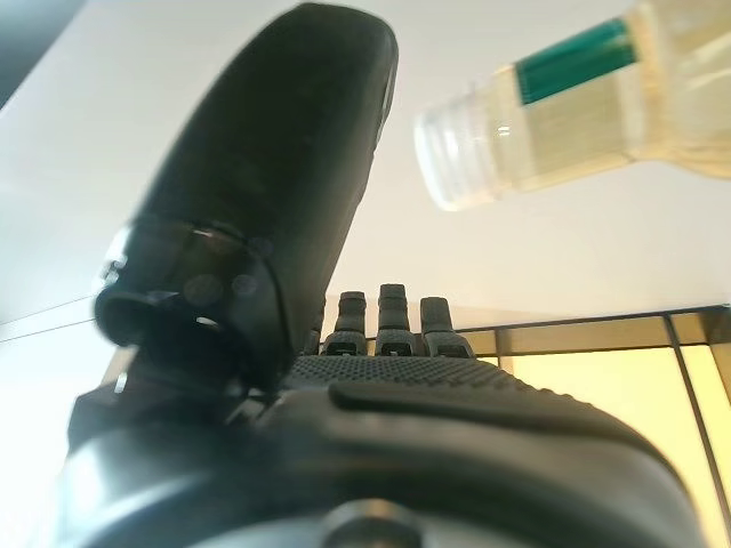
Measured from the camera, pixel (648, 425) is 47.5 cm away.
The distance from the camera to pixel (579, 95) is 10.5 cm.
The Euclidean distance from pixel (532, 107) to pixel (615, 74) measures 2.2 cm.
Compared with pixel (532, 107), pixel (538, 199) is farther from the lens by 22.2 cm.
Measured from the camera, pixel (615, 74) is 10.0 cm away.
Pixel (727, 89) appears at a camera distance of 8.6 cm.
